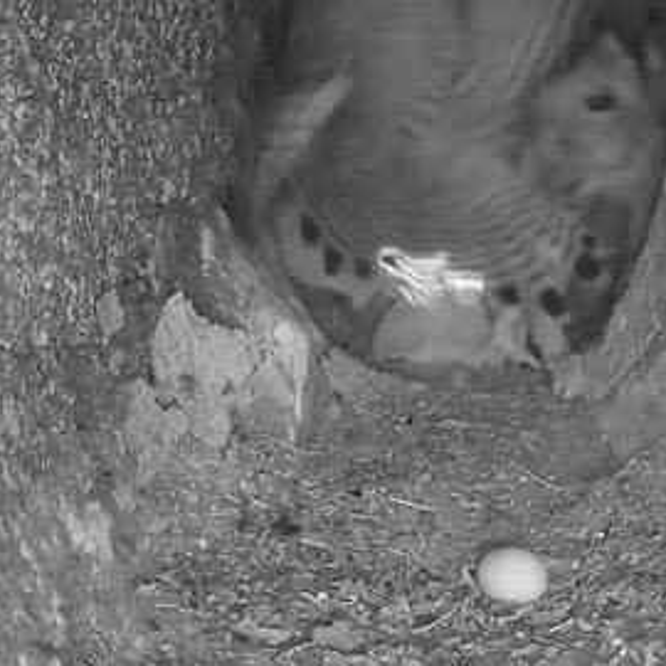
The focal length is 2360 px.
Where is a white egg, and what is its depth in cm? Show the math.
Location: (511, 575)
Endpoints: (479, 571), (546, 580)
Size in pixels = sqrt((546 - 479)**2 + (580 - 571)**2) = 68 px
Real size ~ 3.7 cm
Depth = focal length * real size / size in pixels = 2360 * 3.7 / 68 = 128.4 cm
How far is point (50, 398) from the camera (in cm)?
122.0
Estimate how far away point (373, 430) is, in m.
1.431
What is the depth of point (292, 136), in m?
1.499
